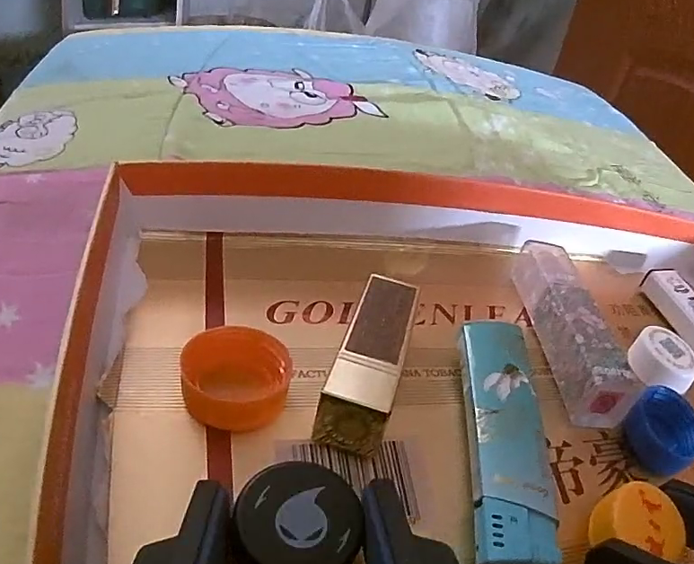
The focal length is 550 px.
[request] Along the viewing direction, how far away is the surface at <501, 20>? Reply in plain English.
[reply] Its depth is about 142.6 centimeters.
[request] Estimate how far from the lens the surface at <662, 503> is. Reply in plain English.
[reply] 12.9 centimeters or so.
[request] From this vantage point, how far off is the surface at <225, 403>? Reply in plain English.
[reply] Maybe 13.2 centimeters.
